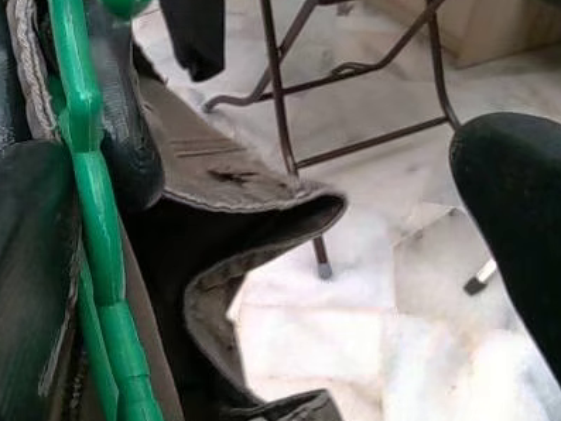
**Question:** If I'm looking through this camera, how far away is pixel <43, 321>?
**Answer:** Maybe 6.6 centimeters.

**Question:** Is distance camera to pixel <462, 382> smaller than 51 centimeters?
**Answer:** nope

**Question:** If I'm looking through this camera, how far away is pixel <356, 290>?
**Answer:** Close to 108.5 centimeters.

**Question:** Guess how far pixel <304, 290> is from the lens.
**Answer:** Somewhere near 107.4 centimeters.

